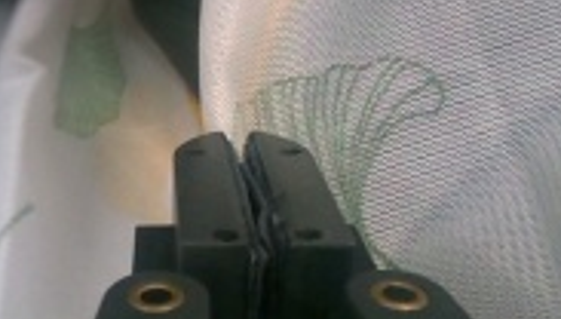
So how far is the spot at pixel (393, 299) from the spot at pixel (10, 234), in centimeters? I get 13.0 cm.
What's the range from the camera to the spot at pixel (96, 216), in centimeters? Depth: 18.5 cm.
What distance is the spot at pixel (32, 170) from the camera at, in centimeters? It's roughly 18.1 cm from the lens.
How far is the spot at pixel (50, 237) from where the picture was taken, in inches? It's 7.0 in away.
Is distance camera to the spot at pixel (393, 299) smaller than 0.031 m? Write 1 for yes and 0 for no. 0
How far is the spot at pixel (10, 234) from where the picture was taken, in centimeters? Roughly 17.4 cm.
